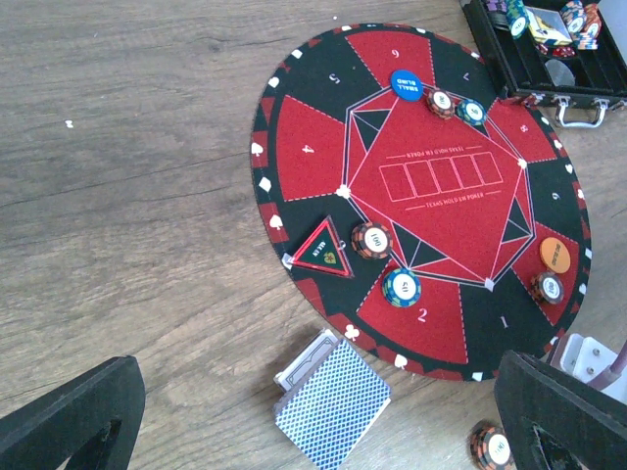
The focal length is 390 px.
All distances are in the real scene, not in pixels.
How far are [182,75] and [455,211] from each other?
0.35 m

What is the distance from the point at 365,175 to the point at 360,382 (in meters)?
0.23

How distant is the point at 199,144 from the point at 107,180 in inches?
3.69

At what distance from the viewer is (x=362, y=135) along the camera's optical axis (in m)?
0.46

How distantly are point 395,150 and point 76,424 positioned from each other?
1.469 feet

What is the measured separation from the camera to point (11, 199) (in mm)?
319

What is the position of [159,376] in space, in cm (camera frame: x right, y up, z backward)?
(-13.0, -11.4, -31.4)

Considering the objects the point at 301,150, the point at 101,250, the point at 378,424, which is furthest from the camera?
the point at 301,150

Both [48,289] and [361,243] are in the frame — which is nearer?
[48,289]

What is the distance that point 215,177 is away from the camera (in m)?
0.39

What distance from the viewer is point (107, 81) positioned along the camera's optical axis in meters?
0.38

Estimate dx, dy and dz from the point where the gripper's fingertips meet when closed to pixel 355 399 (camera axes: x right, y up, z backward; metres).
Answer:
(0.031, -0.100, -0.225)

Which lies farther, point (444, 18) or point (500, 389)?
point (444, 18)

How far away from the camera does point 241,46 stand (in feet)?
1.47

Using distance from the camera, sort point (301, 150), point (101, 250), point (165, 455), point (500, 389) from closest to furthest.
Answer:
1. point (500, 389)
2. point (165, 455)
3. point (101, 250)
4. point (301, 150)

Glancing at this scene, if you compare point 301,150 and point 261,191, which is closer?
point 261,191

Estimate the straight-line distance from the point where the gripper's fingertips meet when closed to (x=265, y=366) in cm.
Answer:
26.6

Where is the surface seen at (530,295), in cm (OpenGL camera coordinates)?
(26.3, -7.0, -47.0)

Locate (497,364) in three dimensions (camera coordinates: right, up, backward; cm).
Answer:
(19.9, -14.0, -42.2)

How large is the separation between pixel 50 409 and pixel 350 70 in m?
0.50

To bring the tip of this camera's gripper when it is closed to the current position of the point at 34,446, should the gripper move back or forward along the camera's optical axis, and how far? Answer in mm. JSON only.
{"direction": "back", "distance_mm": 34}

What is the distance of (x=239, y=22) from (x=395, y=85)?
8.29 inches

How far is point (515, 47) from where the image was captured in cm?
60.4

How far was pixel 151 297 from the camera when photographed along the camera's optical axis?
0.33 meters

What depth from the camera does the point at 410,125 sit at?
0.49 meters

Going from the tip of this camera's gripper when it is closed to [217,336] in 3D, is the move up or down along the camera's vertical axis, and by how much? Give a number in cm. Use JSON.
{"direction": "down", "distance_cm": 5.2}

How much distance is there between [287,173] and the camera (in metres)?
0.41
